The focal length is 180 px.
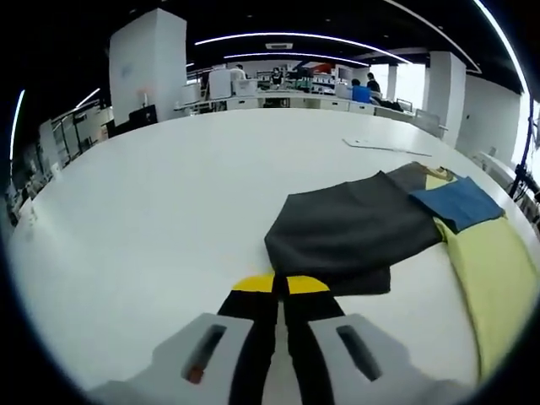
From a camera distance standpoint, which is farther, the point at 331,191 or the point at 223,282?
the point at 331,191

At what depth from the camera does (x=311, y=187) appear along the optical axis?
0.733ft

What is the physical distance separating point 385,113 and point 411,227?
3.04 meters

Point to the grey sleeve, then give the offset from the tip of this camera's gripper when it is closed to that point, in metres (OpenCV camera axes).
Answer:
(354, 224), offset (0.076, -0.026, 0.035)

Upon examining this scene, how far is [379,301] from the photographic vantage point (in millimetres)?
99

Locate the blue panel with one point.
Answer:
(460, 202)

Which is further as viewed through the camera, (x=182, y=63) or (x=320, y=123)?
(x=182, y=63)

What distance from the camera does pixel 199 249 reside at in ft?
0.47

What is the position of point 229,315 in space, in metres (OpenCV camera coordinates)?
(-0.022, 0.052, 0.065)

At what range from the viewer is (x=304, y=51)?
4.67m

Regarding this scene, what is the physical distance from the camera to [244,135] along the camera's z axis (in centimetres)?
43.0

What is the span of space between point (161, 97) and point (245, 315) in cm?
252.7

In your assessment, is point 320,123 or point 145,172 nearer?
point 145,172

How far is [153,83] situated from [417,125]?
3717mm

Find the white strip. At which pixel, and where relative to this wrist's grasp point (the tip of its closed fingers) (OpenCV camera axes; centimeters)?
[384,145], offset (28.0, -19.0, 26.8)

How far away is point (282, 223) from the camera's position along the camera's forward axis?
0.537 ft

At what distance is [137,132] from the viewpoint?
74.1cm

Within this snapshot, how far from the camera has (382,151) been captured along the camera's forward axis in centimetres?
35.7

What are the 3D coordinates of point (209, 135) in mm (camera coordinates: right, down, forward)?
(-193, -179, 455)

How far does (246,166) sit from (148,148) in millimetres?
385
